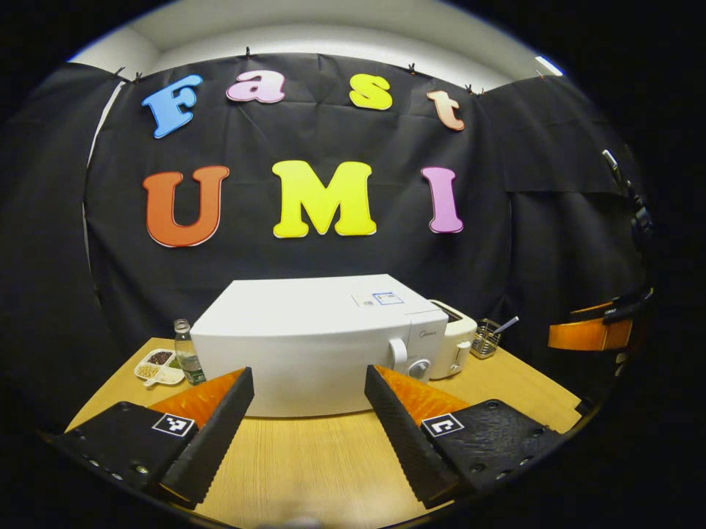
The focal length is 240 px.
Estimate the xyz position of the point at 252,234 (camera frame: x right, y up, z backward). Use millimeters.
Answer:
(-299, 107, -654)

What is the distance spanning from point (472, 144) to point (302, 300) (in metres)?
0.987

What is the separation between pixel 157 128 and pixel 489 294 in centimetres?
150.7

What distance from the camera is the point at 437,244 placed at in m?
0.841

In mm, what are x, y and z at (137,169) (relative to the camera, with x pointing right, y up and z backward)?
(-695, 379, -468)

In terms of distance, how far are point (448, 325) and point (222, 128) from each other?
2.979ft

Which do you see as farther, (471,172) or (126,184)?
(471,172)

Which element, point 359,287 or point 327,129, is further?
point 327,129

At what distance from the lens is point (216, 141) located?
568 millimetres

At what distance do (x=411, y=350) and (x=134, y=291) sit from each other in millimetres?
818

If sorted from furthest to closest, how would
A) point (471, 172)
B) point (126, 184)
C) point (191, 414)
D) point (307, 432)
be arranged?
point (471, 172) > point (126, 184) > point (307, 432) > point (191, 414)

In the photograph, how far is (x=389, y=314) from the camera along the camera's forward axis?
1.104 feet

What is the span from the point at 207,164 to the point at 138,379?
732 millimetres

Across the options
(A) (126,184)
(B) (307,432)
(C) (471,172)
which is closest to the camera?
(B) (307,432)

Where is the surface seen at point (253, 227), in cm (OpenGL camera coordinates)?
(-29.6, 13.0, -65.3)

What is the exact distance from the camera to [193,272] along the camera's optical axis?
0.592 meters

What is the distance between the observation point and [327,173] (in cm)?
70.9

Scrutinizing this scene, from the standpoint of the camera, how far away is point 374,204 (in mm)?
766

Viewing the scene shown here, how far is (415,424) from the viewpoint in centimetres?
7.4

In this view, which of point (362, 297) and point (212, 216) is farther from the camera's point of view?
point (212, 216)

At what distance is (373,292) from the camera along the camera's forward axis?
0.438 metres

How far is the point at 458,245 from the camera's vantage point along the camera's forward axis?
86.0 cm

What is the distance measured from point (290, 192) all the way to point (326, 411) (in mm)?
664
